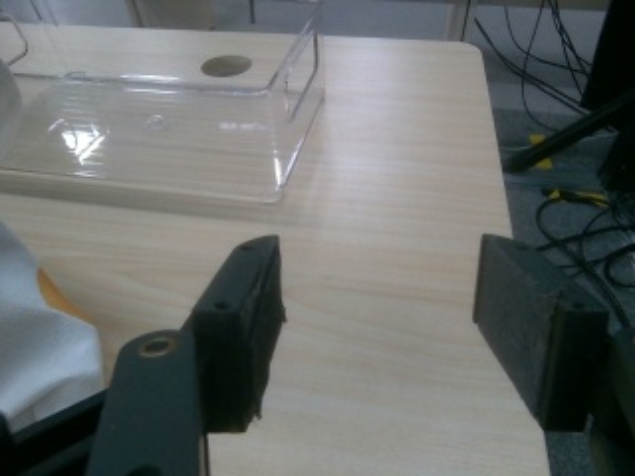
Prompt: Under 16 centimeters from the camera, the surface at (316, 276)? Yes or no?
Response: no

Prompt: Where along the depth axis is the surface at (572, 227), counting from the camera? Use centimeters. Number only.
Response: 113.4

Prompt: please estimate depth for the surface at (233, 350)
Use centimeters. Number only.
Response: 7.1

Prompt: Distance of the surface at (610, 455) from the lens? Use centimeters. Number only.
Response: 6.2

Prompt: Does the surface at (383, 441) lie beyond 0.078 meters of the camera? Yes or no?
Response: yes

